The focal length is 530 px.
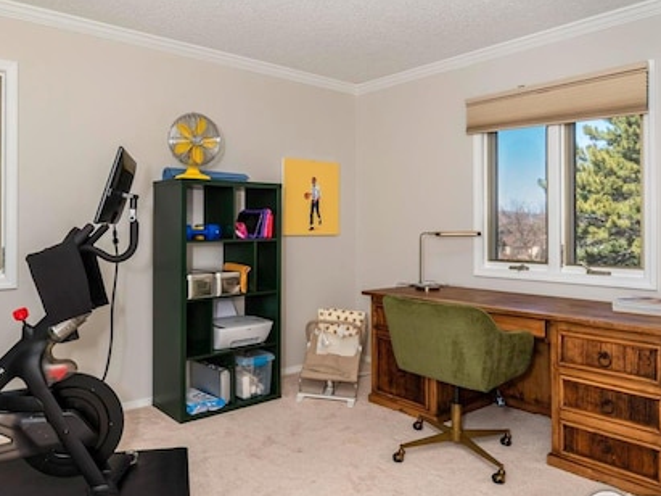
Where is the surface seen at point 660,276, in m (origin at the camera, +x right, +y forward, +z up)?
(1.79, 3.17, -0.15)

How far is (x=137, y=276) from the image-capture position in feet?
10.8

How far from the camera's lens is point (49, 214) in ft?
9.55

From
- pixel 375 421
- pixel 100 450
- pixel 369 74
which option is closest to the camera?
pixel 100 450

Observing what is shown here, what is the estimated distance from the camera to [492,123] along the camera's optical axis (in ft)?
12.3

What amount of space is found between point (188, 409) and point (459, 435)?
5.15 feet

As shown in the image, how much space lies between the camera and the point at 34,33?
2.82 m

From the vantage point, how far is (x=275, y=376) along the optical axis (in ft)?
12.1

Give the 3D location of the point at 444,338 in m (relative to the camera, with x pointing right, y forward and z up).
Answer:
(0.55, 2.72, -0.45)

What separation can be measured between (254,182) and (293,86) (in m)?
1.08

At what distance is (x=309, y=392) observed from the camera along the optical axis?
3.81 meters

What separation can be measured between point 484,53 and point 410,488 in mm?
2858

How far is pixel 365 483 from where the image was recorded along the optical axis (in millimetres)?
2531

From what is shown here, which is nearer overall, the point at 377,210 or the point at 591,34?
the point at 591,34

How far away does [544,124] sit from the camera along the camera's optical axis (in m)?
3.54

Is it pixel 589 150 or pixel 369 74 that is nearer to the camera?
pixel 589 150

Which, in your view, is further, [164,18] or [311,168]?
[311,168]

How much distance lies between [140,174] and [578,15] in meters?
2.82

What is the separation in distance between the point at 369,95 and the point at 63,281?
3.16 metres

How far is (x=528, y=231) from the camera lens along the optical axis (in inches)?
147

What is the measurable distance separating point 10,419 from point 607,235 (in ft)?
11.1

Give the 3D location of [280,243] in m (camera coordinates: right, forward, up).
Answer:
(-0.36, 3.70, 0.03)

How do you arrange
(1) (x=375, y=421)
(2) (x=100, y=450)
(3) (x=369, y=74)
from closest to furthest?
(2) (x=100, y=450) → (1) (x=375, y=421) → (3) (x=369, y=74)
